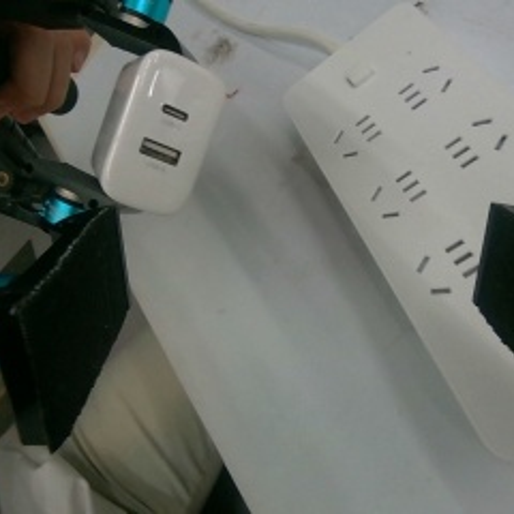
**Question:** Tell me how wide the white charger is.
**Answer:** ~3.3 cm

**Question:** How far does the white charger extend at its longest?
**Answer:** ~4.8 cm

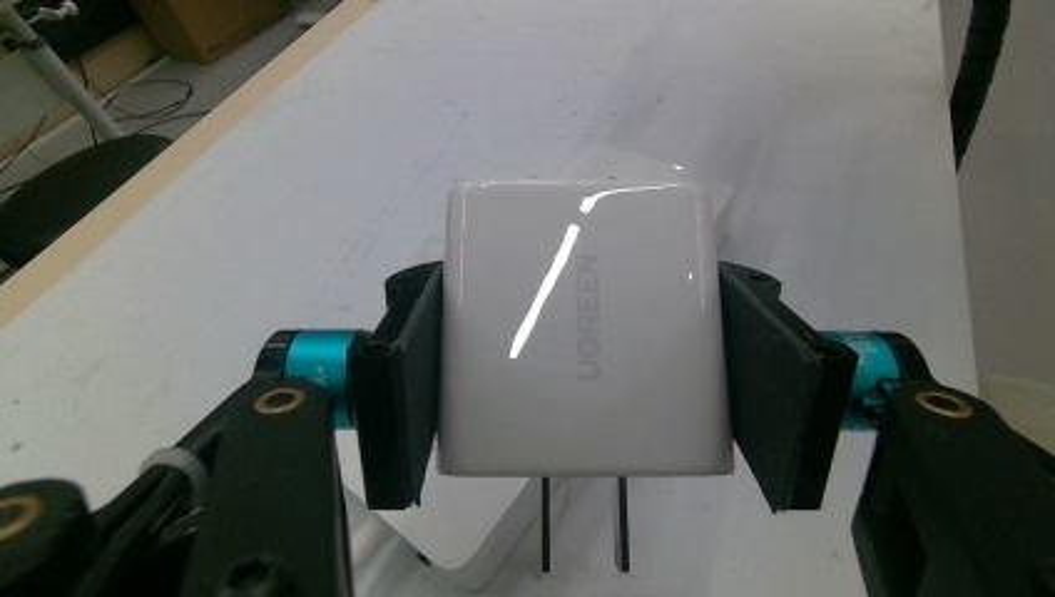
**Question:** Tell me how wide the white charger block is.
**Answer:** ~4.6 cm

